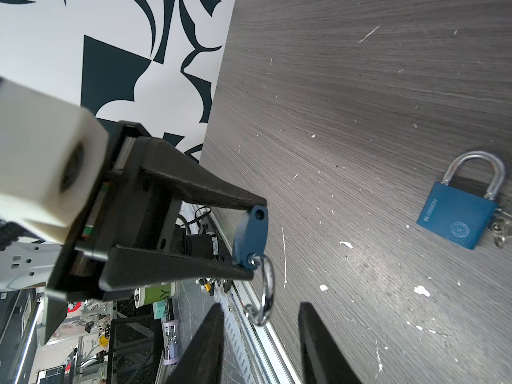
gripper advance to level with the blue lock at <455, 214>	7.3 cm.
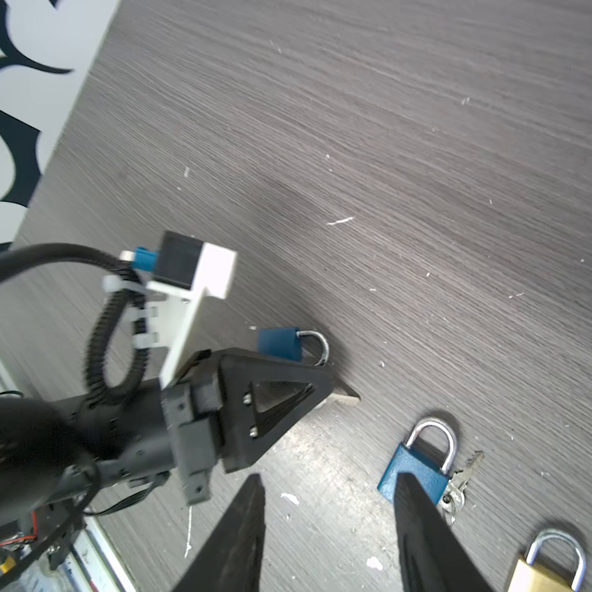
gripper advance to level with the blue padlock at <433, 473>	8.5 cm.
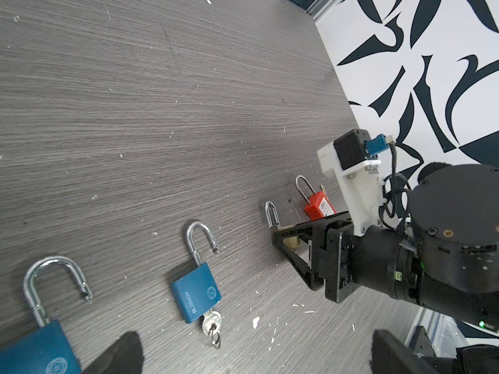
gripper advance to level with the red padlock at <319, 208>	26.5 cm.
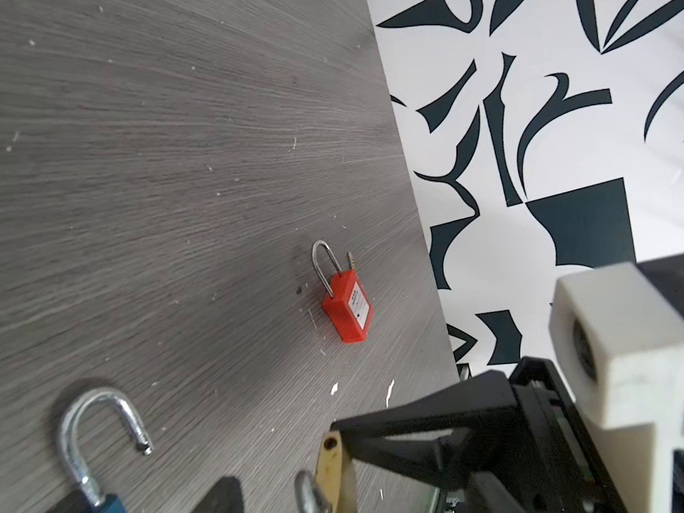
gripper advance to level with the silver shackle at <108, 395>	5.8 cm.
